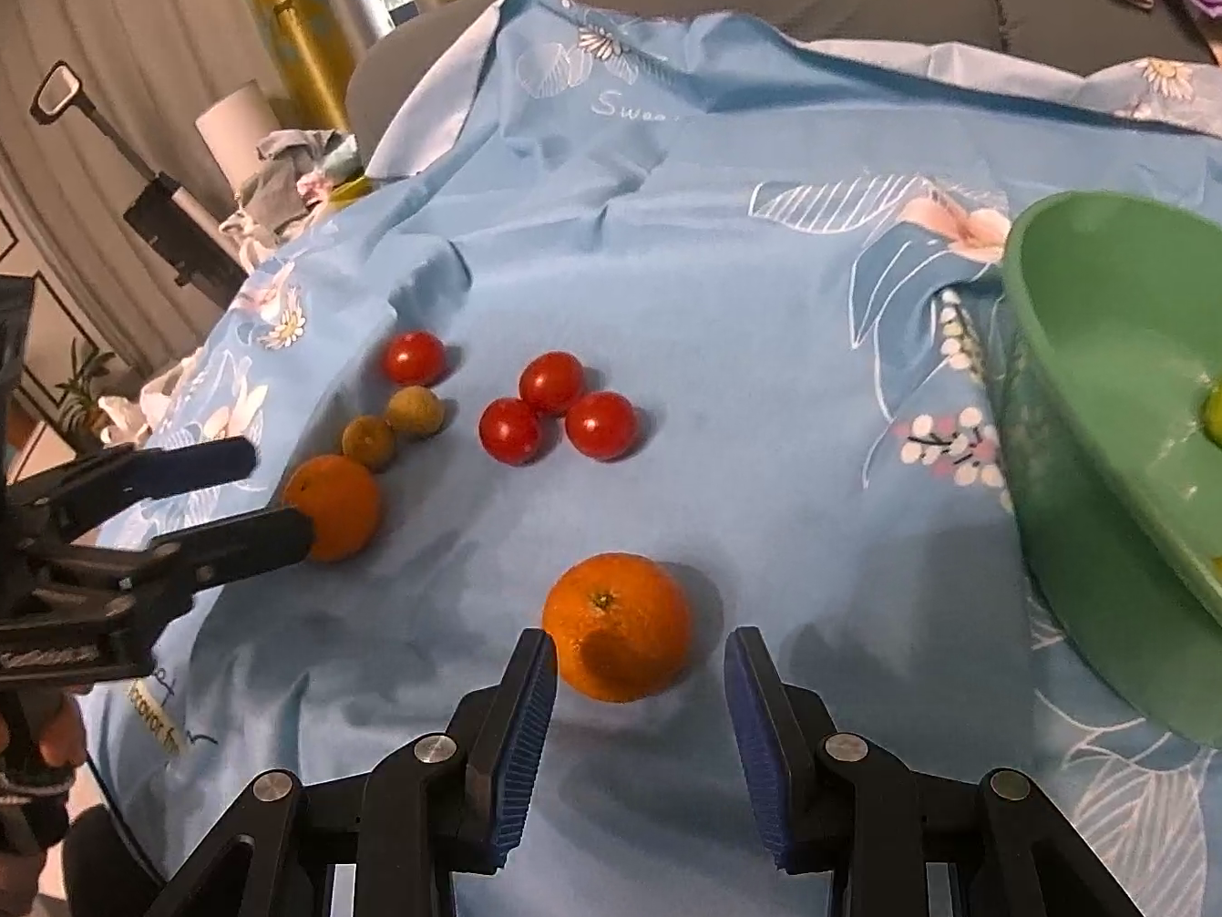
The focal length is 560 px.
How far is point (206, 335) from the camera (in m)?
1.442
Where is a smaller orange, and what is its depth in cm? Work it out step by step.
Position in the image: (619, 627)
Endpoints: (595, 556), (643, 697)
Span in the image = √((643 - 595)² + (697 - 556)²) = 149 px
Actual span ≈ 4.0 cm
Depth = focal length · actual span / span in the image = 560 · 4.0 / 149 = 15.0 cm
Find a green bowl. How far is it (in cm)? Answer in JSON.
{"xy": [1103, 458], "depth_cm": 8.1}
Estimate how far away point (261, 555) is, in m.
0.135
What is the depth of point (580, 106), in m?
0.455
